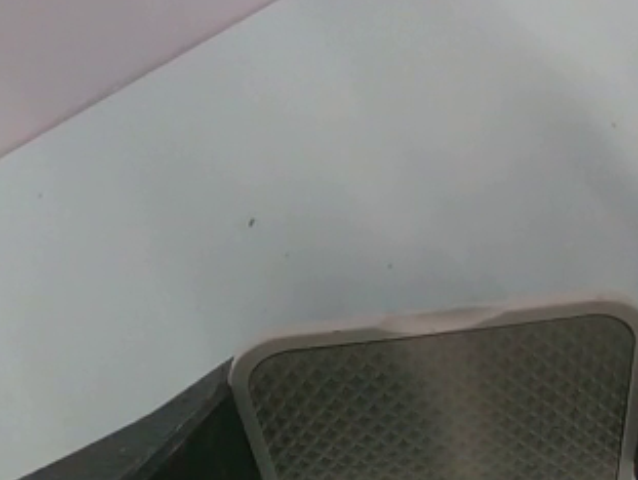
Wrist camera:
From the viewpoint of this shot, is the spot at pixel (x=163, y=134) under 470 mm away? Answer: Yes.
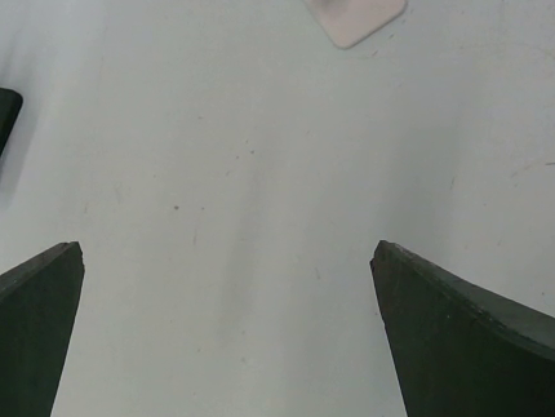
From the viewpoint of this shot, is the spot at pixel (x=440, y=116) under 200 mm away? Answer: No.
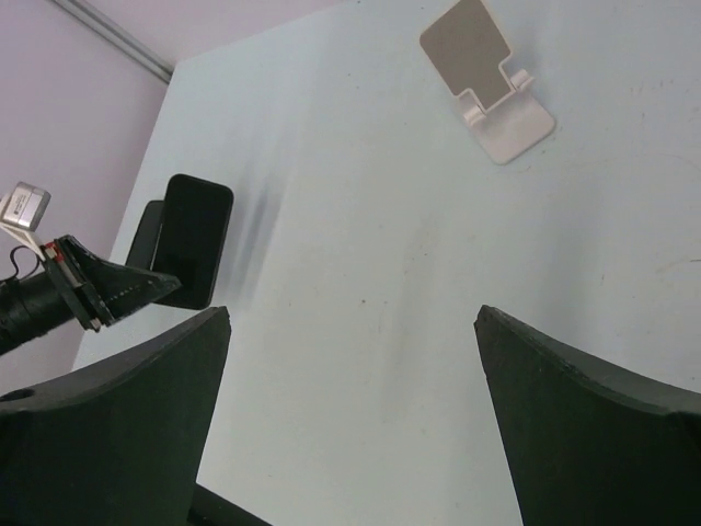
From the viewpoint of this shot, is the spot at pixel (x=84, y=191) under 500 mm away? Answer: No.
